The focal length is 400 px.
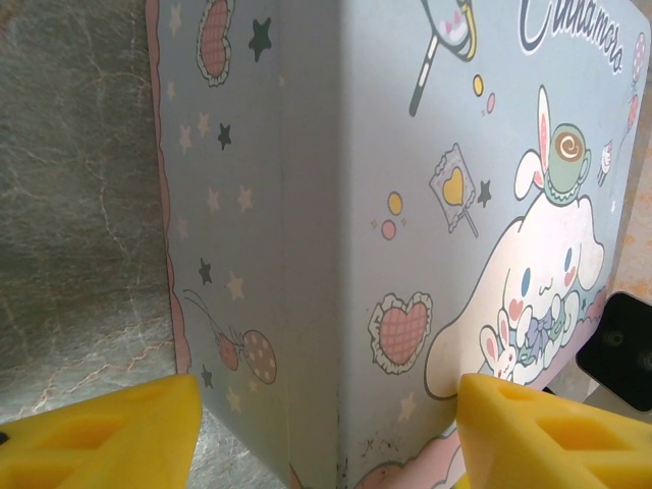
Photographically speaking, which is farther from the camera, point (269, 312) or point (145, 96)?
point (145, 96)

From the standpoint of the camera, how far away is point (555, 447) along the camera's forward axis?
61mm

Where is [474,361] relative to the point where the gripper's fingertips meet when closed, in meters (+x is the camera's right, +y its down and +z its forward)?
(0.035, -0.007, 0.001)

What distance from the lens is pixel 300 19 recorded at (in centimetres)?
5.9

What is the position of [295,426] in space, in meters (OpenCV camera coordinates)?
(-0.005, 0.034, 0.074)

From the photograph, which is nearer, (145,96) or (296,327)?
(296,327)

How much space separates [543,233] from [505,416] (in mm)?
59

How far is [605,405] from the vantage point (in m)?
0.177

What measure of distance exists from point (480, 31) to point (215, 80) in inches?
1.98

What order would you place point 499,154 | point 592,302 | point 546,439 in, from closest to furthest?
1. point 546,439
2. point 499,154
3. point 592,302

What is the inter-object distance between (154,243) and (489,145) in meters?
0.090

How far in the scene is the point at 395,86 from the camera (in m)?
0.060

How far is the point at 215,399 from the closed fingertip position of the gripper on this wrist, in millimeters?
30

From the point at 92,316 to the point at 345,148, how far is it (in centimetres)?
8.7

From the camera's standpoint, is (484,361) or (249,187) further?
(484,361)

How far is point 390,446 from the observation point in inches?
2.98

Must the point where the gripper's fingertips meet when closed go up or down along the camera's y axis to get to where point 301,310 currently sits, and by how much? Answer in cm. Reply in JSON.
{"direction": "up", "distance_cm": 2.4}

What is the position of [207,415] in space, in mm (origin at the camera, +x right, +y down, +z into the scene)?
(-39, 57, 135)

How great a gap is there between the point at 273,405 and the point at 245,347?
13mm

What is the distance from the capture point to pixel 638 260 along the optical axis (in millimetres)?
616

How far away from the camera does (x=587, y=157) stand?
12.3 cm

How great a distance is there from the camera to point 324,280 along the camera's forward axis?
0.206ft

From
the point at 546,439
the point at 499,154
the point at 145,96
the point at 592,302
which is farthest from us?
the point at 592,302

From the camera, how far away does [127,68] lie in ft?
0.332

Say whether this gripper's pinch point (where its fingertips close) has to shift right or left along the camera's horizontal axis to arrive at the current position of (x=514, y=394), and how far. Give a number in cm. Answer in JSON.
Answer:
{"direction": "right", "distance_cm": 3.8}

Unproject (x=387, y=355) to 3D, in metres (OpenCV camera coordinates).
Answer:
(0.012, 0.019, 0.070)
